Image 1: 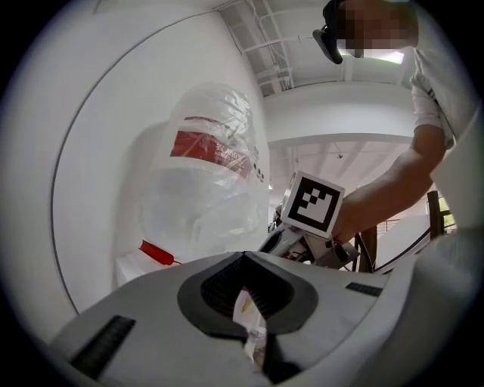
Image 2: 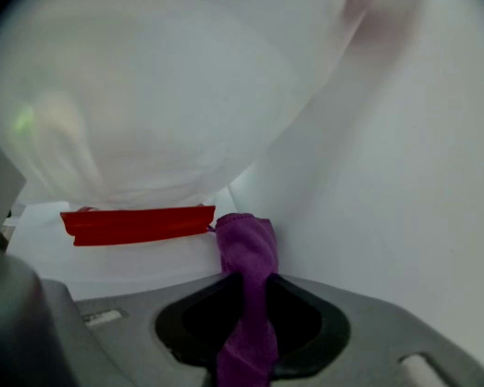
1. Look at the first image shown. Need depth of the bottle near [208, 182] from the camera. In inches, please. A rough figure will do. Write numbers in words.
Eight inches.
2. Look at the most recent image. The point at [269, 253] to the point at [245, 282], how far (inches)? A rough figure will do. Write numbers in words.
One inch.
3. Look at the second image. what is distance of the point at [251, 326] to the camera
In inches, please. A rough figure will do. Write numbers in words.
Three inches.
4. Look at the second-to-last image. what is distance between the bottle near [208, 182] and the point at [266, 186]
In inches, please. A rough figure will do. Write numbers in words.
Fifty-one inches.
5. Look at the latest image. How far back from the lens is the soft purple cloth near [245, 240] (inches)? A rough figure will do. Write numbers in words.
Four inches.
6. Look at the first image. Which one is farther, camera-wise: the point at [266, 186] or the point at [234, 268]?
The point at [266, 186].
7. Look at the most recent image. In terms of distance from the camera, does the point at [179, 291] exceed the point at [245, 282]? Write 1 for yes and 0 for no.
0
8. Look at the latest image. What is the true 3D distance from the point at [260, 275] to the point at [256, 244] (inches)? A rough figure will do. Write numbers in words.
One inch.
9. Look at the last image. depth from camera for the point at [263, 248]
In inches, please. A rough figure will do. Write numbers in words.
Four inches.
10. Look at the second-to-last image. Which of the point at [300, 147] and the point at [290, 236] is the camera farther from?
The point at [300, 147].
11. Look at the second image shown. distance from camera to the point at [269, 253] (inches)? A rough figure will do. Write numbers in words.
Four inches.
